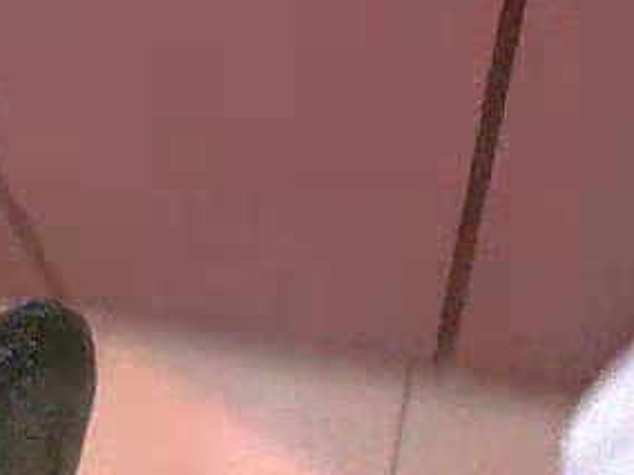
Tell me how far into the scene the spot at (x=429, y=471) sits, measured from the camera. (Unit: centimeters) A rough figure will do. 80 centimeters.
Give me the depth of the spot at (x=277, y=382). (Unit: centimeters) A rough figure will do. 86 centimeters.
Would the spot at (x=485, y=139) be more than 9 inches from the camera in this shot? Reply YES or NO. YES.
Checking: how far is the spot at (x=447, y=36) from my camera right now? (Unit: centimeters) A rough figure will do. 47 centimeters.
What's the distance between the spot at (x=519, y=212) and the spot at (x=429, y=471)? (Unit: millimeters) 321 millimeters.
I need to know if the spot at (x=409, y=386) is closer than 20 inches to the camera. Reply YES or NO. NO.
